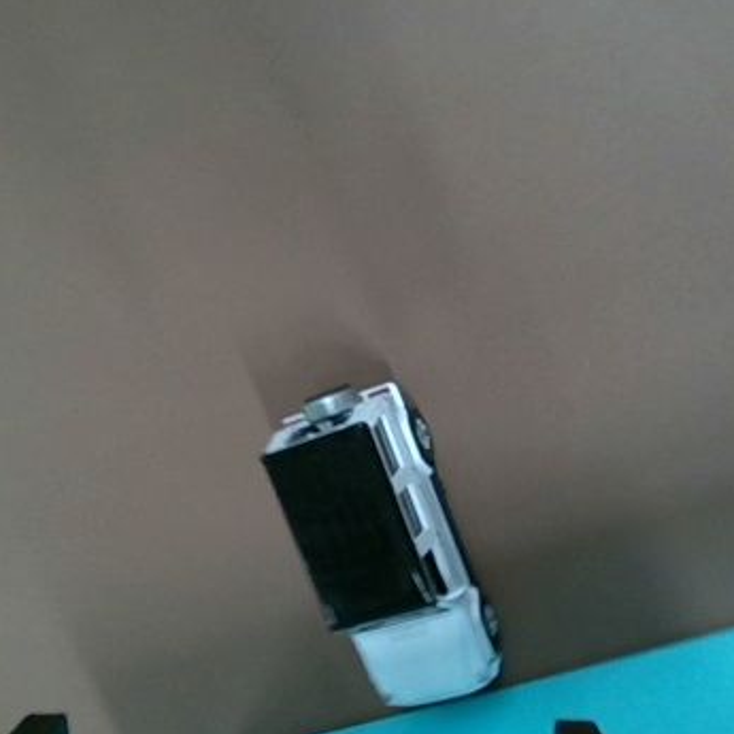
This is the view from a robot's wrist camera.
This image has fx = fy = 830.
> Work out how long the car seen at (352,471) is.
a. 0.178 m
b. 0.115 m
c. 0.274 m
b. 0.115 m
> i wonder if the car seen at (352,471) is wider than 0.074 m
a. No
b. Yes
a. No
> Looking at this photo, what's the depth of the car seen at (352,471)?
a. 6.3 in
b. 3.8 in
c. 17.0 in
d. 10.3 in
d. 10.3 in
